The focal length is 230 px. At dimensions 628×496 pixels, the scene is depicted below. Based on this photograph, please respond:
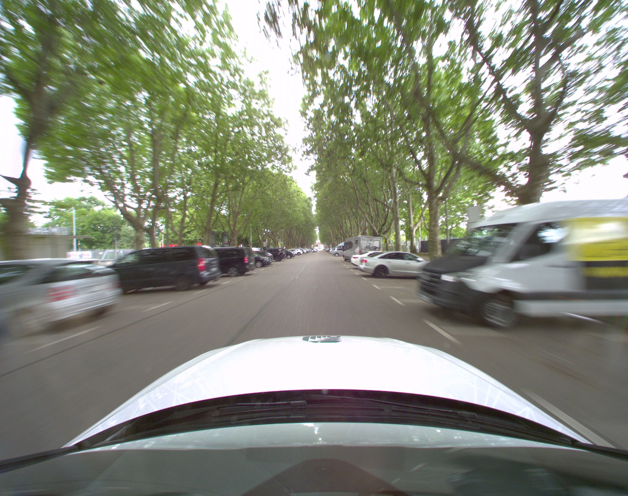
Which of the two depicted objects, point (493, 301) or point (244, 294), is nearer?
point (493, 301)

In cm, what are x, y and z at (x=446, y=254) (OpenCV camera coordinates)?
(315, 20, 578)

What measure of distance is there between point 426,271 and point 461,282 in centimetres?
96

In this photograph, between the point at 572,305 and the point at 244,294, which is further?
the point at 244,294

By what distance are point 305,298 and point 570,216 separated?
639 centimetres

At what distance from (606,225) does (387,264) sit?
803 cm

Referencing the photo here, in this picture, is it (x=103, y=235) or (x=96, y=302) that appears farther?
(x=103, y=235)

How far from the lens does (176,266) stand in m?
9.83

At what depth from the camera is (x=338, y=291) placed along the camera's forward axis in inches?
327

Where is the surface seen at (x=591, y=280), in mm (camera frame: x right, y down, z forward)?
(5237, 639, 4510)

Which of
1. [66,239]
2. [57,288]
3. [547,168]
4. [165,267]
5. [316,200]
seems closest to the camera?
[57,288]

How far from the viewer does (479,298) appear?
4.65m

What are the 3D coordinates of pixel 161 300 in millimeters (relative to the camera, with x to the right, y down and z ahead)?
(-5314, 1803, 7943)

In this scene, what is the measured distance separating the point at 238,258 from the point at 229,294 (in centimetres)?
702

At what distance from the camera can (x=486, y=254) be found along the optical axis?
472 centimetres

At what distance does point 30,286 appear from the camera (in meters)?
4.88

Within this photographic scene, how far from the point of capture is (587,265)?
452 centimetres

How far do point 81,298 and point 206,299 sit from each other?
119 inches

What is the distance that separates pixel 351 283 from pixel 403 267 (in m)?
3.63

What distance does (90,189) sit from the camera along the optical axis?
19.9m

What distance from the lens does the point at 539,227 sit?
5.15 metres

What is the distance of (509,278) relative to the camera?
459 cm

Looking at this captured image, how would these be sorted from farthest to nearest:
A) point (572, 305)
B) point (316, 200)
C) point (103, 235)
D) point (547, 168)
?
point (103, 235) → point (316, 200) → point (547, 168) → point (572, 305)
